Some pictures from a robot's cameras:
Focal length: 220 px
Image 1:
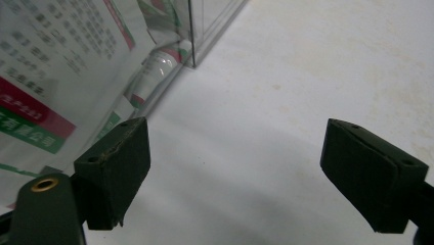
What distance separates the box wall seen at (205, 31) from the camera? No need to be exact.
18 centimetres
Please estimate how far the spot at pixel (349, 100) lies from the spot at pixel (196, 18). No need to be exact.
13 centimetres
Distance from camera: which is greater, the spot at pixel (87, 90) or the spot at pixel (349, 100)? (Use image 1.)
the spot at pixel (349, 100)
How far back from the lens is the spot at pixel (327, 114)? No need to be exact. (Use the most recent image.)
16 centimetres
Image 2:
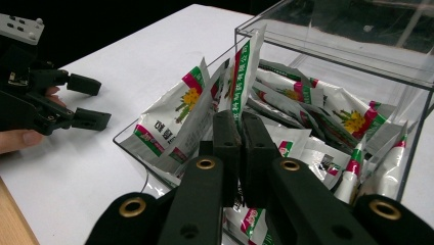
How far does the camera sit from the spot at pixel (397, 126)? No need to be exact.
15 centimetres
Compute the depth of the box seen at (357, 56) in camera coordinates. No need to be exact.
32 centimetres
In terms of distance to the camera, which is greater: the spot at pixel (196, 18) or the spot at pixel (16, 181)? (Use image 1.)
the spot at pixel (196, 18)
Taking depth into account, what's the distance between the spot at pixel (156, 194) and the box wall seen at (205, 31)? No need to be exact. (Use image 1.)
13 centimetres
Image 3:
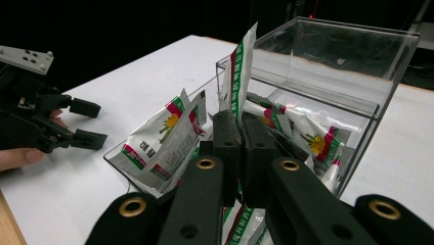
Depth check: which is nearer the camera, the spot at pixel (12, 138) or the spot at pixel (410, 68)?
the spot at pixel (12, 138)
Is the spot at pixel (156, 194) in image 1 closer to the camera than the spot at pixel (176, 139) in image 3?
yes
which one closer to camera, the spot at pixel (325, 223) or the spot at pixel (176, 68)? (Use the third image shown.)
the spot at pixel (325, 223)
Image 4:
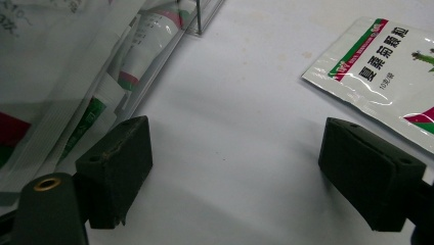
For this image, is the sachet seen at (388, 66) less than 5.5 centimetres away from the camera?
no
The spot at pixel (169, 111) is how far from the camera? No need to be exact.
11 centimetres
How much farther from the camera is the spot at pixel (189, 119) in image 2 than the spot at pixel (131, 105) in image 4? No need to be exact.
4 centimetres
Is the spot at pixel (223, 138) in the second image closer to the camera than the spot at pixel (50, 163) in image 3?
yes
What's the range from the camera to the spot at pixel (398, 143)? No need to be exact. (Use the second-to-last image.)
28 centimetres
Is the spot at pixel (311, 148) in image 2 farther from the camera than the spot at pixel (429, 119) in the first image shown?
no
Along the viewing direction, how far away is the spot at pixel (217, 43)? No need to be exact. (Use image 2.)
42 centimetres
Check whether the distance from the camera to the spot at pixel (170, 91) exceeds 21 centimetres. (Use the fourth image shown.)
no
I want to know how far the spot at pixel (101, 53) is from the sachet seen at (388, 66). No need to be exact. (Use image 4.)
14 centimetres
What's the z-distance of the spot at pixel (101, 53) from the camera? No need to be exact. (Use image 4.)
7 centimetres
